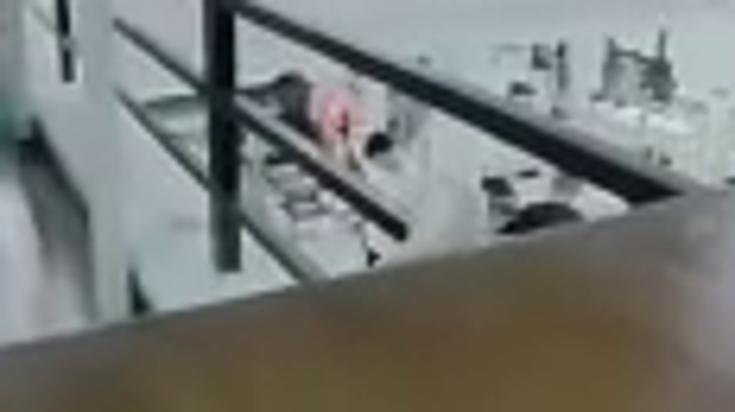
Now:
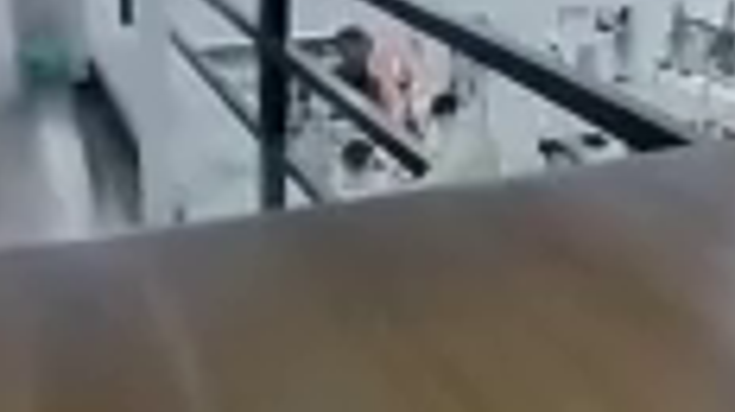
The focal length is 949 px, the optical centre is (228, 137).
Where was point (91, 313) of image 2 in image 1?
[100, 383]
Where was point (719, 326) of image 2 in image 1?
[719, 363]
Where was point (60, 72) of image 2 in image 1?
[3, 131]
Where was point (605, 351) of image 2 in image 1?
[628, 405]
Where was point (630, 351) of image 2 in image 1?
[653, 403]
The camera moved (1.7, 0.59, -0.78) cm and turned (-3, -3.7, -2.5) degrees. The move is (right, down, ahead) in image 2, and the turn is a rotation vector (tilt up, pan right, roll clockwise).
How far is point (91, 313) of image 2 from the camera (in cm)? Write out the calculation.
Match in image 1: (100, 383)
Lens distortion: small
Corrected for the turn = (100, 383) rotated by (3, 3.7, 2.5) degrees = (154, 325)
Disparity in x = 154 - 91 = 63 px
Pixels from centre = 154 - 228 = -74 px
Depth = (focal length * move right - pixels from centre * move ahead) / disparity = (949 * 1.7 - (-74) * (-0.78)) / 63 = (1613.3 - 57.72) / 63 = 1555.58 / 63 = 24.7 cm
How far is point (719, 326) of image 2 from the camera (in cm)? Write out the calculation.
Match in image 1: (719, 363)
Lens distortion: too large to triangulate
Estimated depth ≈ 23.9 cm
